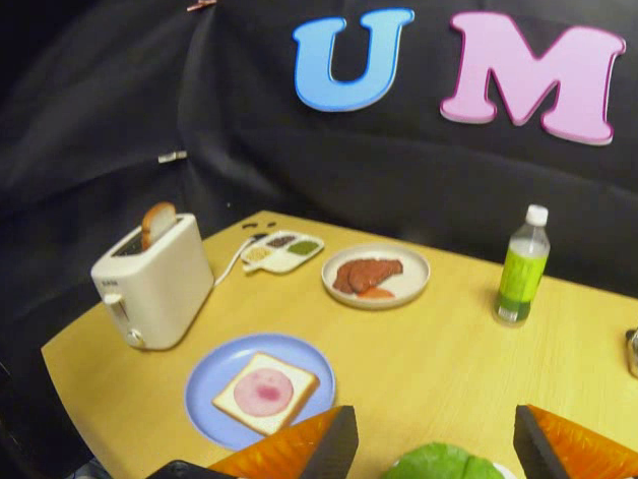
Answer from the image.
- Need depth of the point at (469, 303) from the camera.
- 52 centimetres
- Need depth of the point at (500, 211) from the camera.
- 64 centimetres
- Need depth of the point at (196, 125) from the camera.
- 105 centimetres
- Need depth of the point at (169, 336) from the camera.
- 48 centimetres
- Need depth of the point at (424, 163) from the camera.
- 70 centimetres
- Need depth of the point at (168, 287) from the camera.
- 48 centimetres
